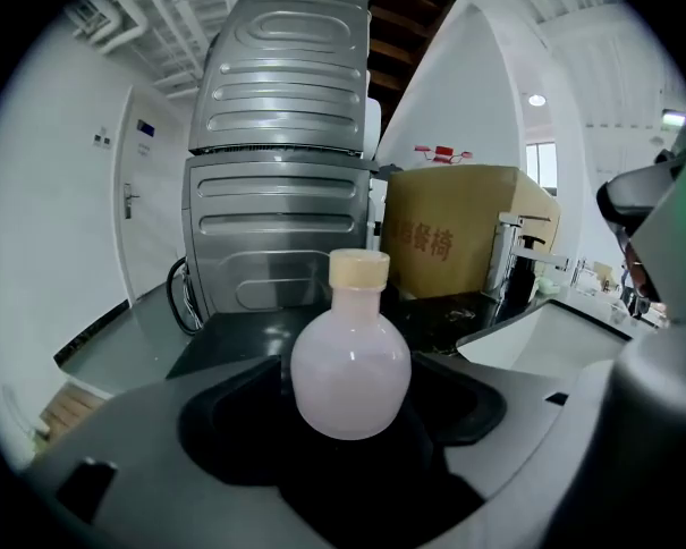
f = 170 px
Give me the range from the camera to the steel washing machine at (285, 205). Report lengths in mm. It's roughly 403 millimeters from the lens.
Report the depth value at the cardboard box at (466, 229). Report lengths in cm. About 36.7 centimeters from the camera.
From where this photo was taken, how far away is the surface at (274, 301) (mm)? 470 millimeters.
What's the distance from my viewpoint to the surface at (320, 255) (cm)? Estimated at 46.6 centimeters.
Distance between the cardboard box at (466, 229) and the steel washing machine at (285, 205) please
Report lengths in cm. About 46.4 centimeters.
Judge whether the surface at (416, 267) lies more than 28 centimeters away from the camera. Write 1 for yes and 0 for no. 1
